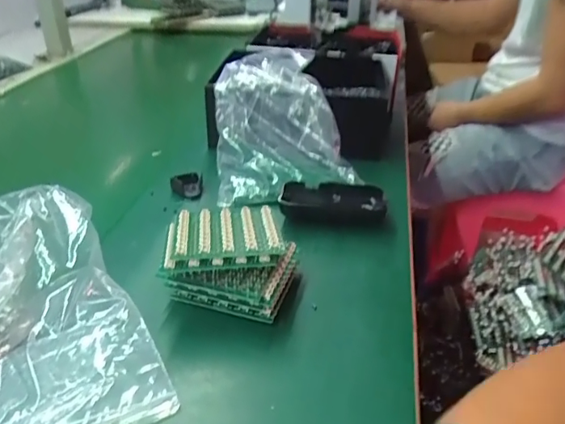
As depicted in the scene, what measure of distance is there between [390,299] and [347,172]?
184mm

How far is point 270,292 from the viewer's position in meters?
0.399

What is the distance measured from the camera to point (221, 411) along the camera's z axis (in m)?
0.336

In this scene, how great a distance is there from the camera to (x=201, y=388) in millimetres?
350

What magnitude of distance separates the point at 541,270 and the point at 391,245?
1.383 feet

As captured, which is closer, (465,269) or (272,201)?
(272,201)

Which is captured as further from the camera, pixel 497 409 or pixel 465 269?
pixel 465 269

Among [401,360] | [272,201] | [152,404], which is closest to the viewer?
[152,404]

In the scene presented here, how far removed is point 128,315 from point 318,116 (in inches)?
13.25

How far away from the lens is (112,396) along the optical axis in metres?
0.344

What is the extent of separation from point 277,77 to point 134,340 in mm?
393

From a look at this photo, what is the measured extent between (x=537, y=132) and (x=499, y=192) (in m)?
0.156

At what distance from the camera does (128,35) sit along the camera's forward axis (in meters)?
1.586

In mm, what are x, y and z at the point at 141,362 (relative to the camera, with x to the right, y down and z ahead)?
(-102, 108, 363)

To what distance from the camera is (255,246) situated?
1.291ft

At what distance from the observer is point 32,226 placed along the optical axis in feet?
1.297

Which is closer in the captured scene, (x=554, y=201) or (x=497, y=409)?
(x=497, y=409)

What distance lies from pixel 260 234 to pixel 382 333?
0.131m

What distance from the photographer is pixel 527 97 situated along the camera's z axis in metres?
1.130

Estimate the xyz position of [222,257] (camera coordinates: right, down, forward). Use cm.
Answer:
(-4.6, 3.5, 38.6)

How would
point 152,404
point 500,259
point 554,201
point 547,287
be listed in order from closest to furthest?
1. point 152,404
2. point 547,287
3. point 500,259
4. point 554,201

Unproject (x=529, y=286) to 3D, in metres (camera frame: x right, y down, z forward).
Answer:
(0.401, 0.122, 0.816)

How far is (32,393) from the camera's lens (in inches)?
13.20
